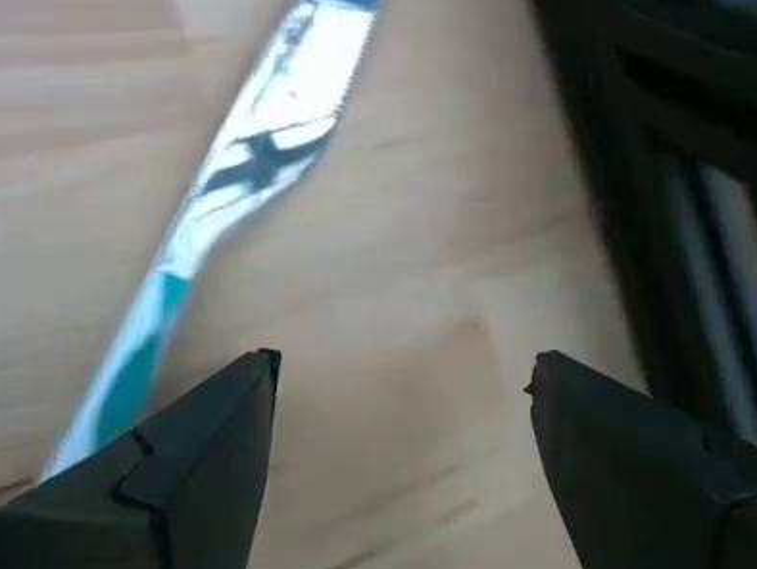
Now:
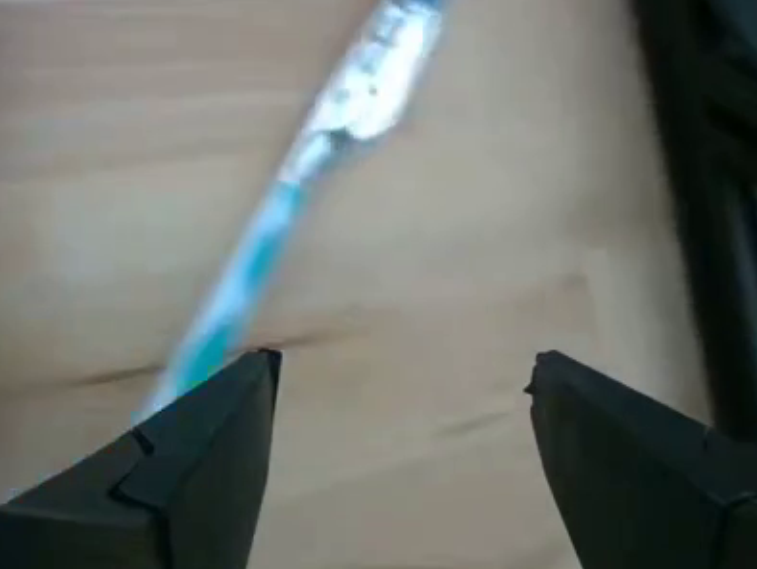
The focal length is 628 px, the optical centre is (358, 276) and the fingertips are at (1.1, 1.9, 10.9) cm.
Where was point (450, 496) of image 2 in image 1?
out of view
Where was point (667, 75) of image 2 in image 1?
[568, 29]
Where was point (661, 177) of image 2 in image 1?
[574, 162]
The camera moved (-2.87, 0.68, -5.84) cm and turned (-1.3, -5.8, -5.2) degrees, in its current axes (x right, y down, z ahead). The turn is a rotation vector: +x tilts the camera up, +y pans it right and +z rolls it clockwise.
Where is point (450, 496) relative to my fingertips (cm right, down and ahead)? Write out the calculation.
Match in image 1: out of view, so can't triangulate
Depth ≈ 17.4 cm
Right of the camera = (x - centre x) · depth / focal length = (450 - 358) · 17.4 / 628 = 2.5 cm
Down from the camera = (y - centre y) · depth / focal length = (496 - 276) · 17.4 / 628 = 6.1 cm
Offset = (right, down, depth) - fingertips = (2.5, 6.1, 17.4) - (1.1, 1.9, 10.9) = (1.4, 4.2, 6.5) cm
Between the fingers? no
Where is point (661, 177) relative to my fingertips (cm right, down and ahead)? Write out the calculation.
Match in image 1: (574, 162)
Lens distortion: small
Without the rotation = (574, 162) rotated by (1.3, 5.8, 5.2) degrees = (660, 166)
Disparity in y = 166 - 177 = -11 px
Pixels from centre = 166 - 276 = -110 px
Depth = (focal length · move down - pixels from centre · move ahead) / disparity = (628 · 0.68 - (-110) · (-5.84)) / (-11) = (427.04 - 642.4) / (-11) = -215.36 / (-11) = 19.6 cm
Right of the camera = (x - centre x) · depth / focal length = (661 - 358) · 19.6 / 628 = 9.5 cm
Down from the camera = (y - centre y) · depth / focal length = (177 - 276) · 19.6 / 628 = -3.1 cm
Offset = (right, down, depth) - fingertips = (9.5, -3.1, 19.6) - (1.1, 1.9, 10.9) = (8.4, -5.0, 8.7) cm
Between the fingers? no
